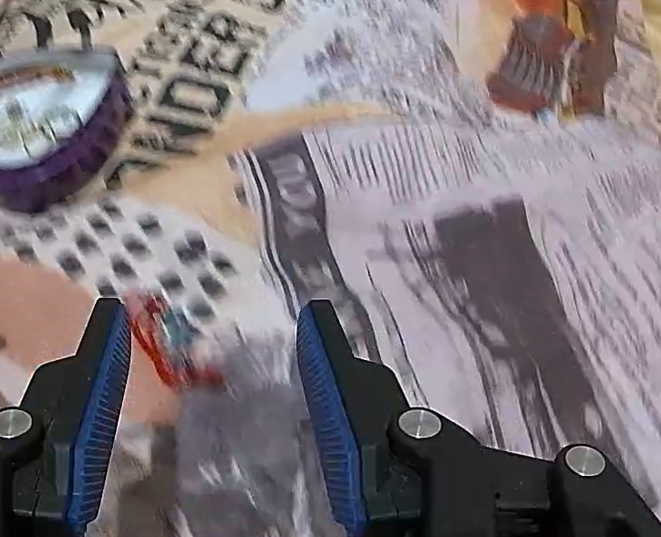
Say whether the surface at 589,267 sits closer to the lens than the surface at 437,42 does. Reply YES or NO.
YES
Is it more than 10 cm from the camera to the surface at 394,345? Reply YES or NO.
YES
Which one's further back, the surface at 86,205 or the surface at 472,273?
surface at 472,273
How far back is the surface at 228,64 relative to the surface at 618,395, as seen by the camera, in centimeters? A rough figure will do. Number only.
9
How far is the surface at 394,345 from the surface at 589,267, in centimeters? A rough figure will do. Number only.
13
